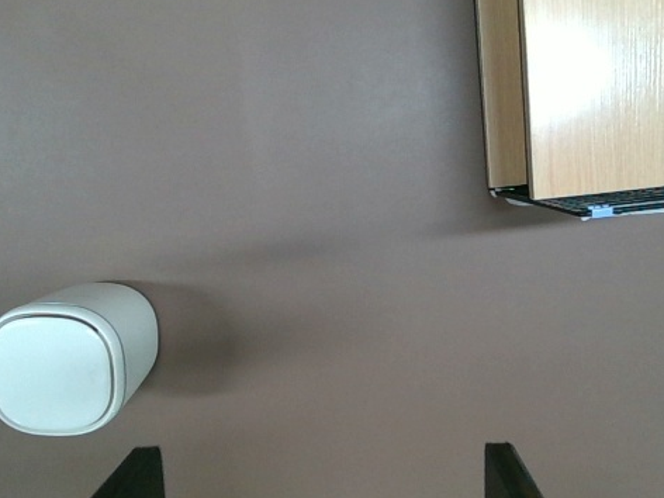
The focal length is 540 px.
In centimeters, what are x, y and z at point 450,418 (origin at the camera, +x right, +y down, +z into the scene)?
(15.1, 21.5, 67.8)

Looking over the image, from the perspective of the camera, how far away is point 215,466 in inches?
27.52

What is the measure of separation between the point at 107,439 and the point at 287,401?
0.768 feet

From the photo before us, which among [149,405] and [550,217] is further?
[149,405]

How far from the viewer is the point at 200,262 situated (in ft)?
2.15

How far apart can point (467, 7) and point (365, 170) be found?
213 mm

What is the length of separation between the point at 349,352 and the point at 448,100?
12.64 inches

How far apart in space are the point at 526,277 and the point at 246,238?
0.34 meters

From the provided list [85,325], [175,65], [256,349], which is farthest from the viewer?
[256,349]

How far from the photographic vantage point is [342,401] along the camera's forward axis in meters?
0.68

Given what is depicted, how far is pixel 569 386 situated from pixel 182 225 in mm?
514

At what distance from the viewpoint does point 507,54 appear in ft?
1.82

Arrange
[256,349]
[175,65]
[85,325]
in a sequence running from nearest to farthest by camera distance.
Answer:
[85,325] → [175,65] → [256,349]

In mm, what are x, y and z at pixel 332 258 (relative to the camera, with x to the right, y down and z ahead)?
(2, 11, 648)

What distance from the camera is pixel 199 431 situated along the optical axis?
2.269ft

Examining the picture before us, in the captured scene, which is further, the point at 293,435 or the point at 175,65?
the point at 293,435

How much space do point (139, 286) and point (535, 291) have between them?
18.76 inches

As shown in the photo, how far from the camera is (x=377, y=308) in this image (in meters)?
0.66

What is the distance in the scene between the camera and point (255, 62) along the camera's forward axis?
2.008ft

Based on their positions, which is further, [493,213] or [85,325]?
[493,213]

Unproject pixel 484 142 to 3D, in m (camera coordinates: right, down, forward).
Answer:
(0.176, -0.122, 0.616)

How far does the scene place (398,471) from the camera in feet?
2.27

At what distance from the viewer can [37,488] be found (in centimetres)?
71.2
